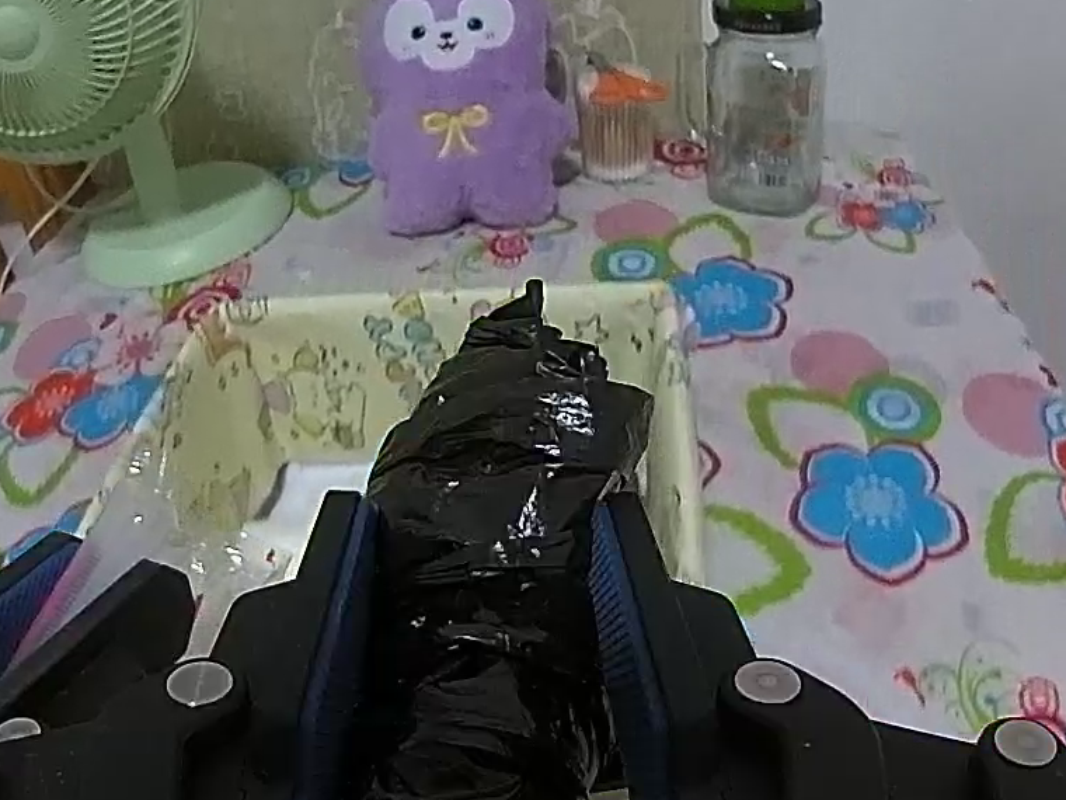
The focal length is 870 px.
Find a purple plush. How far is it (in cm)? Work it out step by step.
Location: (463, 84)
Edge pixels: (366, 88), (549, 70)
Apparent size = sqrt((549 - 366)^2 + (88 - 70)^2) = 184 px
Real size: about 12.7 cm
Depth = focal length * real size / apparent size = 870 * 12.7 / 184 = 60.0 cm
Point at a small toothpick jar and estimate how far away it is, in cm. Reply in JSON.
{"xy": [613, 122], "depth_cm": 59.6}
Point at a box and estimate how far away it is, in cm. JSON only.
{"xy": [208, 407], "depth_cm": 33.8}
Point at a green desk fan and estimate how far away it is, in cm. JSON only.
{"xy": [35, 40], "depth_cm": 44.4}
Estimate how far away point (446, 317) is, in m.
0.34
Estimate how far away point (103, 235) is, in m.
0.63
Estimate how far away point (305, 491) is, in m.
0.39
